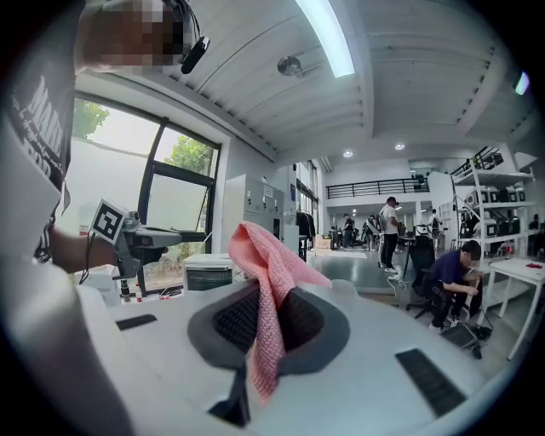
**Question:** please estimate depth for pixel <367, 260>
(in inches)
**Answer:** roughly 122.1 in

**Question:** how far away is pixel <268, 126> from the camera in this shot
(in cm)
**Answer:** roughly 189.3 cm

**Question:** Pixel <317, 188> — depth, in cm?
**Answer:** roughly 639.0 cm

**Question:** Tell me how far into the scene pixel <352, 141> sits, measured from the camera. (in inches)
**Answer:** roughly 70.5 in

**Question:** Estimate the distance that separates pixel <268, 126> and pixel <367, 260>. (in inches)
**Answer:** roughly 162.1 in

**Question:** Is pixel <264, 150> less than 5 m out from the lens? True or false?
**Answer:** true

